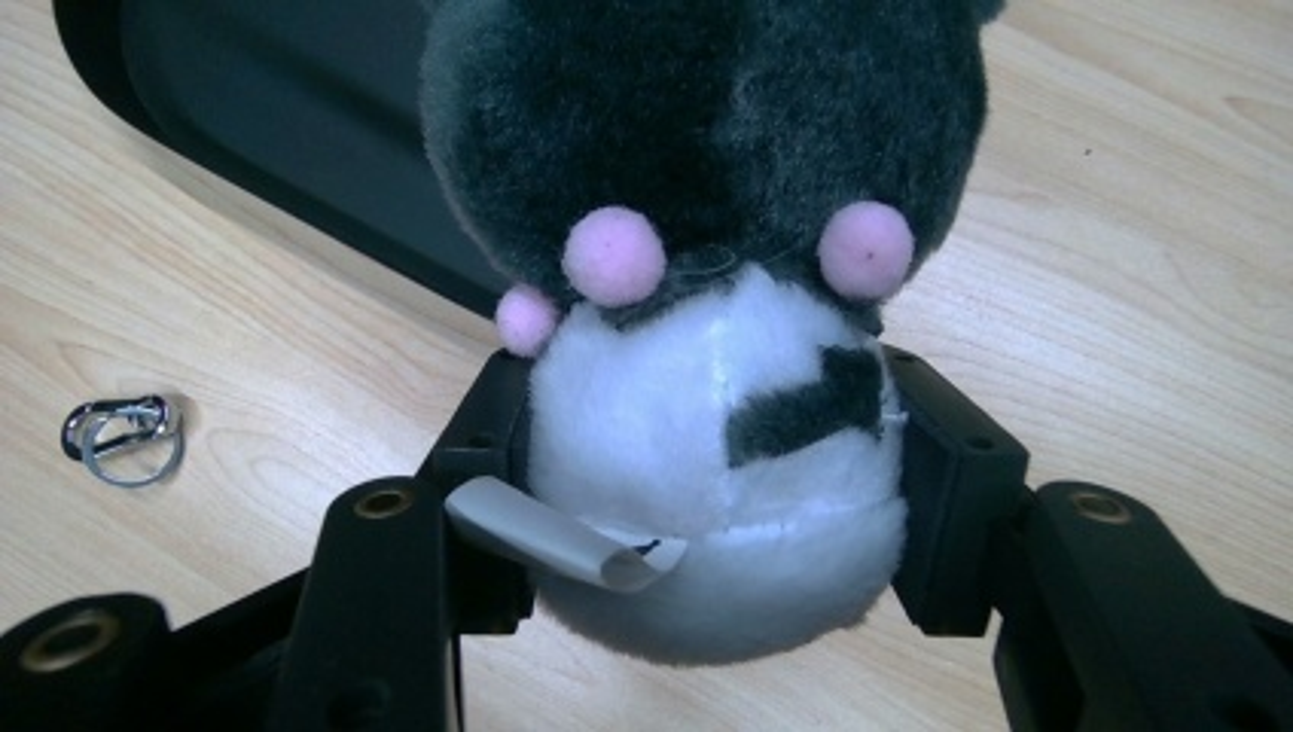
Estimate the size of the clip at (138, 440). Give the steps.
Real span ≈ 4.5 cm
Endpoints: (62, 440), (181, 440)
Span in pixels = 181 − 62 = 119 px
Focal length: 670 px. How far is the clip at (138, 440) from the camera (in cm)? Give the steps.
Depth = focal length × real span ÷ span in pixels = 670 × 4.5 ÷ 119 = 25.3 cm
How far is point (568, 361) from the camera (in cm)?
8.3
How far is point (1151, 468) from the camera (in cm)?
22.8
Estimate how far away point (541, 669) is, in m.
0.237
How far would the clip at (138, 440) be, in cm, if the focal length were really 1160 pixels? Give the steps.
Depth = focal length × real span ÷ span in pixels = 1160 × 4.5 ÷ 119 = 43.9 cm
